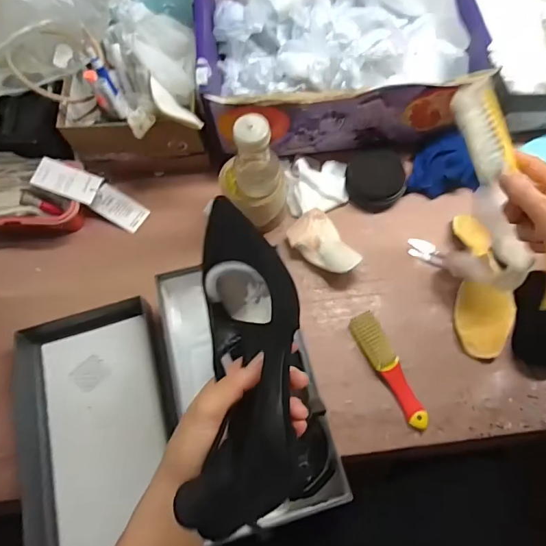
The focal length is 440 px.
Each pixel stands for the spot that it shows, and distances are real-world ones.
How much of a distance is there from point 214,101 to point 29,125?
0.245 meters

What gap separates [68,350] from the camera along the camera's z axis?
60.4 centimetres

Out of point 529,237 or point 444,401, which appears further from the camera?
point 444,401

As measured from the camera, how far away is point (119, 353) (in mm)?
600

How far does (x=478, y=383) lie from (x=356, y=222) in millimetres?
276

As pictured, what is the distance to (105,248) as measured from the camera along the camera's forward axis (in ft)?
2.146

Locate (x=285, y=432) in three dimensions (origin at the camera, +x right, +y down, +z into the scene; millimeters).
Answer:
(11, 115, 321)

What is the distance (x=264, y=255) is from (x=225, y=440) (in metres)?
0.149

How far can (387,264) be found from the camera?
615mm

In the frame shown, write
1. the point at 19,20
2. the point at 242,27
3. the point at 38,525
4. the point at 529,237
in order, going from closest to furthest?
1. the point at 529,237
2. the point at 38,525
3. the point at 19,20
4. the point at 242,27

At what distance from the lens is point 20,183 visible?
643 millimetres

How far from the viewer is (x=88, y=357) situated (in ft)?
1.972

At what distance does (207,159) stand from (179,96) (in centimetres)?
9.3

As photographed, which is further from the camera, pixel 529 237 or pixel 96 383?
pixel 96 383

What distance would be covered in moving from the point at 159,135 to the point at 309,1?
292mm

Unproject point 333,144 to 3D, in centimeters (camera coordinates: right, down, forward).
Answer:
(9.6, -20.0, 66.4)

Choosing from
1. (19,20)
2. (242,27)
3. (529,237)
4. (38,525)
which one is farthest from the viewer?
(242,27)

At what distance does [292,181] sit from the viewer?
0.652 metres

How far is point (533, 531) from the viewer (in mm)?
1110

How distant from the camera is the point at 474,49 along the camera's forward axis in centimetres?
57.8

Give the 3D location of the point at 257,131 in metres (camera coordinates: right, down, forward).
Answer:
(-0.014, -0.158, 0.485)

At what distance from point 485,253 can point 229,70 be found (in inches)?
18.32
